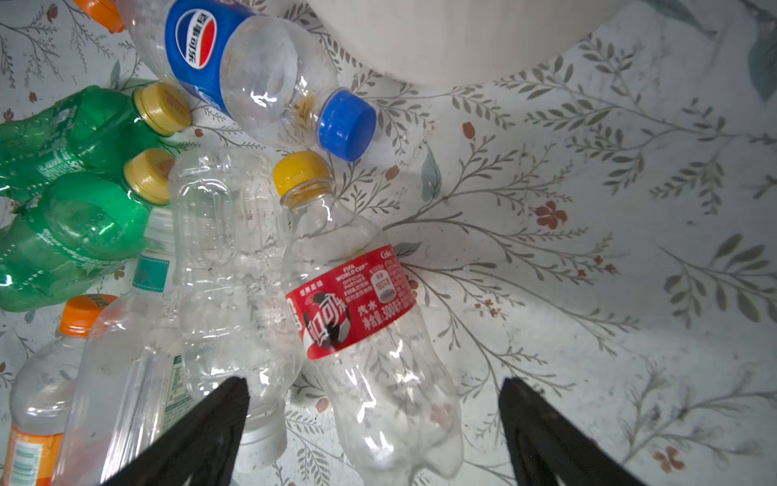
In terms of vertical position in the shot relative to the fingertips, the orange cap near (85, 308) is further up.
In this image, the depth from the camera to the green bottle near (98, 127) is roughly 18.8 cm.
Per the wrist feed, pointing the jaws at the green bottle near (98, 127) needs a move up.
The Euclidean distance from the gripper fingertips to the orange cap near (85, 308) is 21.5 cm.
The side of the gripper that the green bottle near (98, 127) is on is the left.
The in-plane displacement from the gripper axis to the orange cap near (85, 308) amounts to 19.4 cm left and 3.6 cm down.
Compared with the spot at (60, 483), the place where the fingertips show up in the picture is higher.
